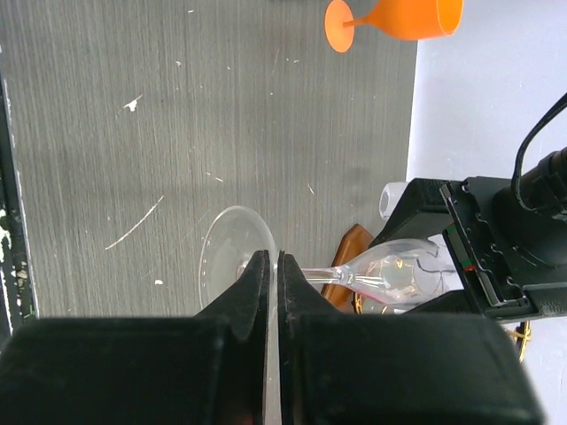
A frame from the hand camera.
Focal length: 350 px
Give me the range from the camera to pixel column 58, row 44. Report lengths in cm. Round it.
29 cm
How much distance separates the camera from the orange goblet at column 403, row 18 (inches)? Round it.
17 in
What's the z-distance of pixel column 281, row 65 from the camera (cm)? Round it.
46 cm
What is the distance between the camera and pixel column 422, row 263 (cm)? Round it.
24 cm
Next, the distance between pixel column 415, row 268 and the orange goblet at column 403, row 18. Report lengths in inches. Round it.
14 in
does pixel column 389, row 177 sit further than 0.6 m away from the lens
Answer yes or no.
yes
